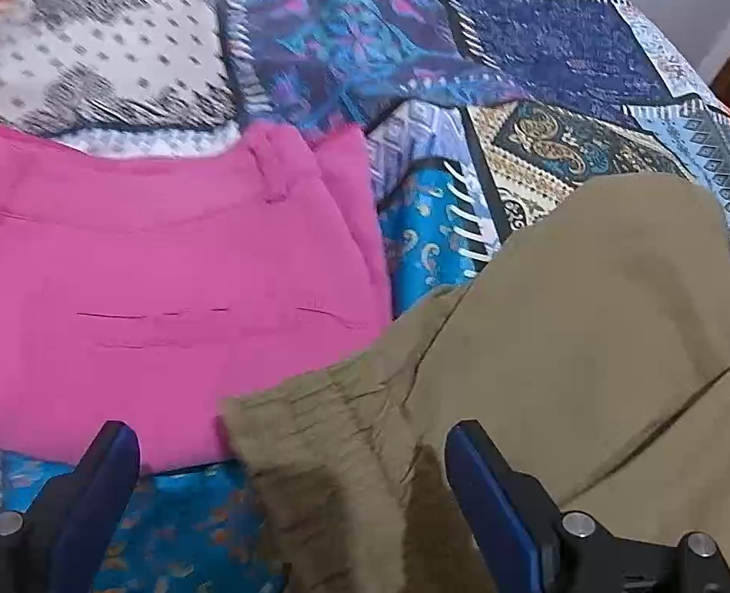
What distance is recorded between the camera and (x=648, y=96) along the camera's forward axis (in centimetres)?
36.5

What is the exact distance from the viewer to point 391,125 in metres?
0.224

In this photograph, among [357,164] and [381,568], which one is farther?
[357,164]

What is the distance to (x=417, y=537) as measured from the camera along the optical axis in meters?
0.124

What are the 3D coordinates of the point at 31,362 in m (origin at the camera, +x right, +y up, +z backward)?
(-0.138, -0.028, -0.160)

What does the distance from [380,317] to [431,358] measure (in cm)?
2.9

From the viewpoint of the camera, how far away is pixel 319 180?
21.4 centimetres

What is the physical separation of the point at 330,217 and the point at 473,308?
0.075m

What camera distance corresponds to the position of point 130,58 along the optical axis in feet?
0.840

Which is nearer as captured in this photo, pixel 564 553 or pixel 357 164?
pixel 564 553

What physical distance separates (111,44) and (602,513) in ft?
1.194

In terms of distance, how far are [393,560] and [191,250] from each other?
0.515 ft

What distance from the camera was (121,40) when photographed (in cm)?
25.6

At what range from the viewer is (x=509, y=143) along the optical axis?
0.218 m

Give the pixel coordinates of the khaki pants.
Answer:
(582, 363)

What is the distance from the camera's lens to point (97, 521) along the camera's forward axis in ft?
0.239

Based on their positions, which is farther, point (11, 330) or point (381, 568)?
point (11, 330)

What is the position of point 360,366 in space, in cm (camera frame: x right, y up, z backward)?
(-0.1, -2.3, -15.8)
